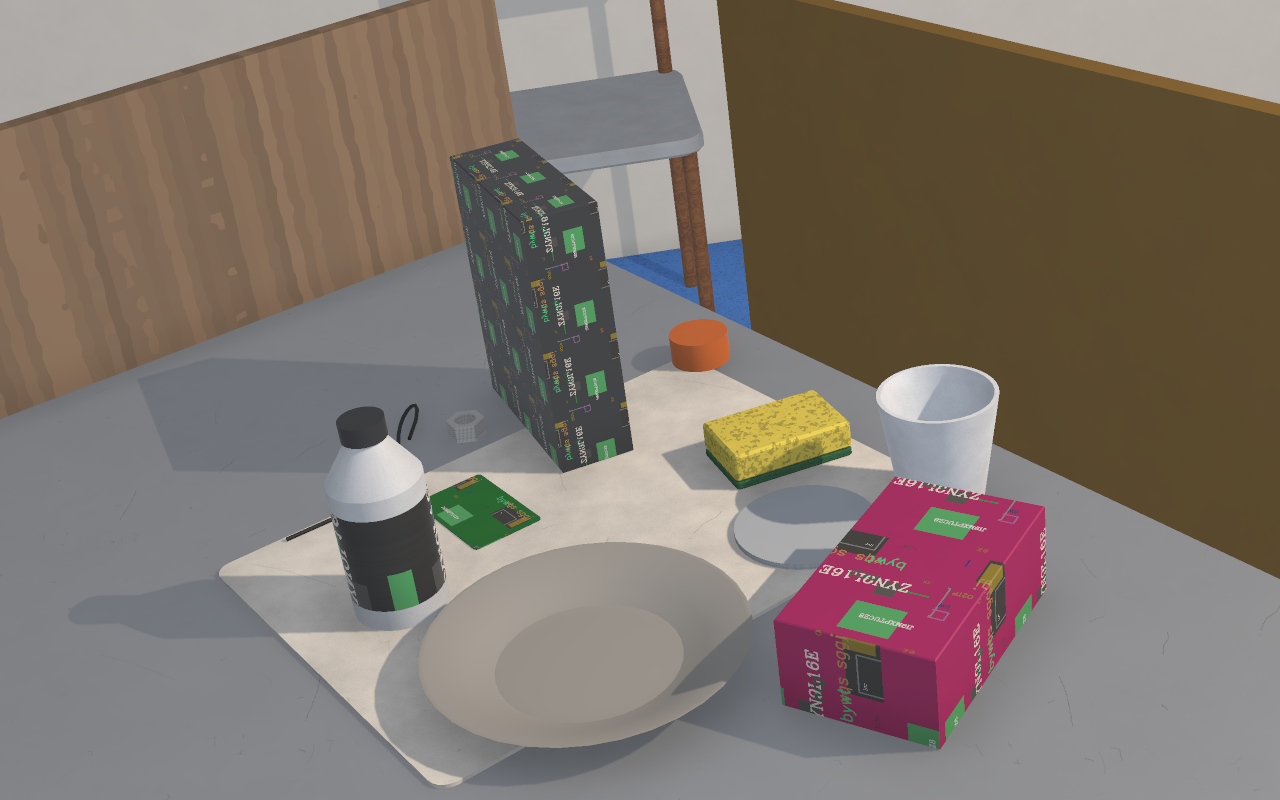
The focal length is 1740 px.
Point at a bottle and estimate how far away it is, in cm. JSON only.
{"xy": [384, 526], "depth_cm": 107.0}
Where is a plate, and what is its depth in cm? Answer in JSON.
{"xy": [585, 644], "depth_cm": 106.2}
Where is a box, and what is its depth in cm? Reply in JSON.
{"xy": [544, 301], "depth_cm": 119.0}
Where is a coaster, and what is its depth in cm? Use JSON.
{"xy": [797, 525], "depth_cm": 114.8}
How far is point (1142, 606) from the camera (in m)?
1.037
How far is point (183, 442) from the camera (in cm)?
137.3
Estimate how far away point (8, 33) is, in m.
3.426
